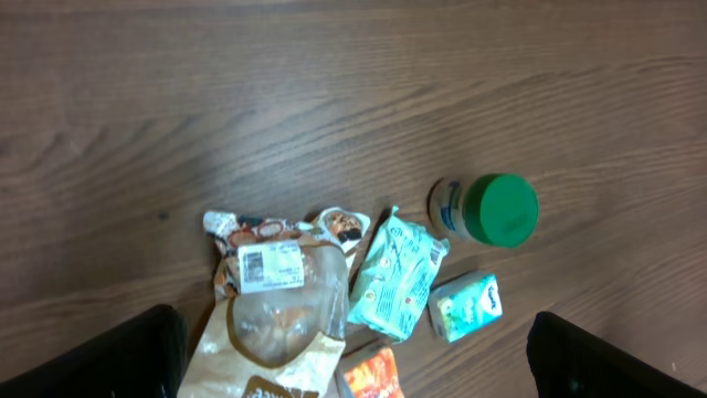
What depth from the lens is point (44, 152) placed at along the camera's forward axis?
0.270m

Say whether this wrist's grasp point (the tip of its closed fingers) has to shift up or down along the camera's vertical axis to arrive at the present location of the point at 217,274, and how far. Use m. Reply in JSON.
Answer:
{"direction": "down", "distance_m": 0.028}

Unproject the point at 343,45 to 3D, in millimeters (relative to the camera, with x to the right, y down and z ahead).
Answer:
(-11, -149, 347)

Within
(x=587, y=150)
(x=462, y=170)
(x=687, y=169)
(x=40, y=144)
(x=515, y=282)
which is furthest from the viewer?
(x=687, y=169)

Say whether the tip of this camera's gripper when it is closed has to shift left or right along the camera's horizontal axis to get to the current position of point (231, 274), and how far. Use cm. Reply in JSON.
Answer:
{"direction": "left", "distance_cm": 9.4}

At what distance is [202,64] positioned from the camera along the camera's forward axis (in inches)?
12.04

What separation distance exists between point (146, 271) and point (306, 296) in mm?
134

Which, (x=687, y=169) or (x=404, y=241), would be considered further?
(x=687, y=169)

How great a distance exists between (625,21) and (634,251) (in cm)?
31.7

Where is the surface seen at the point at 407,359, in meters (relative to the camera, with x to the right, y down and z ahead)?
(0.056, 0.171, 0.382)

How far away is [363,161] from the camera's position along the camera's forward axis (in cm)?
35.9

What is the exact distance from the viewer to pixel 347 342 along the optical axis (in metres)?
0.356

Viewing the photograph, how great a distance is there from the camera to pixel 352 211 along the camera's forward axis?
1.167ft

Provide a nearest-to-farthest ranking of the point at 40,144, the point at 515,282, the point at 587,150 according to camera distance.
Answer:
the point at 40,144, the point at 515,282, the point at 587,150

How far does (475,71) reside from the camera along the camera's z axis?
0.401 metres

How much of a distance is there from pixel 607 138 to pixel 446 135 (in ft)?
0.829

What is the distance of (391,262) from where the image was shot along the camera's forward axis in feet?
1.145

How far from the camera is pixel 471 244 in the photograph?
40.5 centimetres

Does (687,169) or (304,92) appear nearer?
(304,92)

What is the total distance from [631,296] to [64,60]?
2.295ft

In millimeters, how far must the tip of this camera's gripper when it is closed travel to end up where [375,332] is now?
290

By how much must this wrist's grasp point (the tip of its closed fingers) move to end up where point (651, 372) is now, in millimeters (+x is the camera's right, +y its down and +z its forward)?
(54, -3, -31)

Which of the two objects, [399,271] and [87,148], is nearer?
[87,148]

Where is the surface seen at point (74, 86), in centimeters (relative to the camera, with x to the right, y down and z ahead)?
(-21.7, -8.8, 27.5)

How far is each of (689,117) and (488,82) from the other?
0.374m

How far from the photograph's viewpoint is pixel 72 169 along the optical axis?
0.906ft

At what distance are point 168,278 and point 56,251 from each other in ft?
0.269
